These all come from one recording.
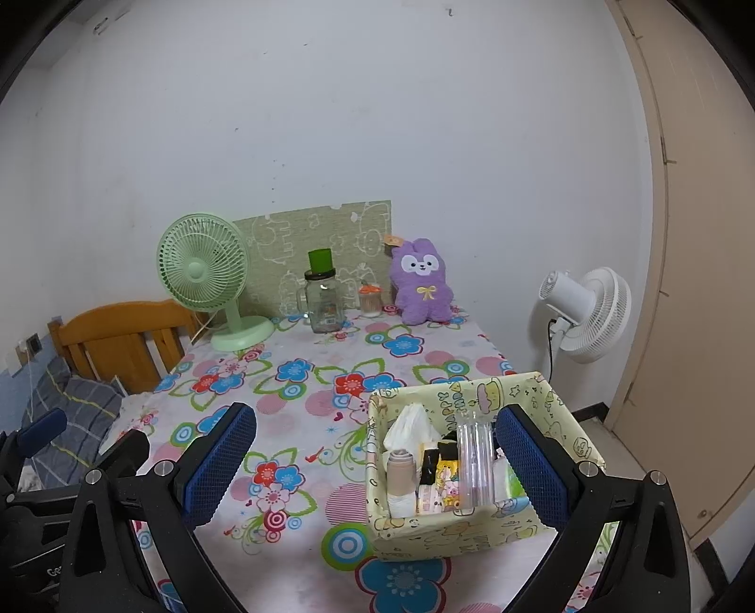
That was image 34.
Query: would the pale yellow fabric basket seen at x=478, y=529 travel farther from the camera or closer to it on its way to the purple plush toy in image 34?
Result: farther
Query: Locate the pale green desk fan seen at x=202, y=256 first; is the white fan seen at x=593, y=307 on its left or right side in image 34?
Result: right
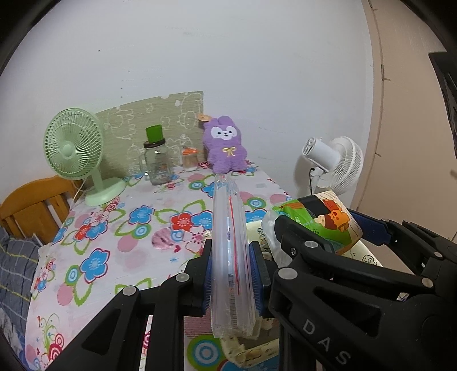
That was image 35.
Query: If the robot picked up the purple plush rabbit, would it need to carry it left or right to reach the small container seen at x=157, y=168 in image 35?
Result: left
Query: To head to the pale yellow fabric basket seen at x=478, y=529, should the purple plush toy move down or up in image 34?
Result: down
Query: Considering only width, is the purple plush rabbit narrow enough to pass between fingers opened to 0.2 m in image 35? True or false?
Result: true
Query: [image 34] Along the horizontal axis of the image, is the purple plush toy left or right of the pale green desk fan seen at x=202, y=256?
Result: right
